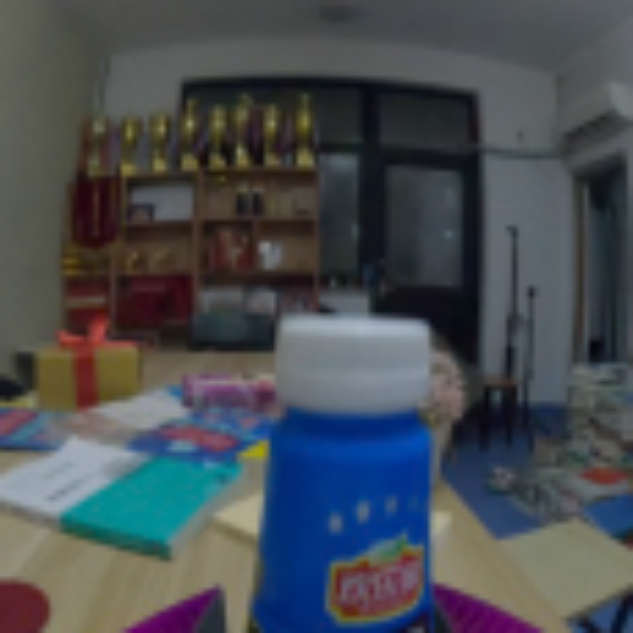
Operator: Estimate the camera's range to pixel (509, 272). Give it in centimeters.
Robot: roughly 354.7 centimeters
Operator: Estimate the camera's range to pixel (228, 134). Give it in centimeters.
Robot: roughly 323.9 centimeters
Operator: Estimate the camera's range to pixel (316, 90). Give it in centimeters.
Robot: roughly 345.3 centimeters
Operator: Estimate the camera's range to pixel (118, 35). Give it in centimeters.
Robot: roughly 305.6 centimeters
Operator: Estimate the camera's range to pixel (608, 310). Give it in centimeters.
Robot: roughly 337.0 centimeters
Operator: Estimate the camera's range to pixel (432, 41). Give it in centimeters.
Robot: roughly 335.1 centimeters
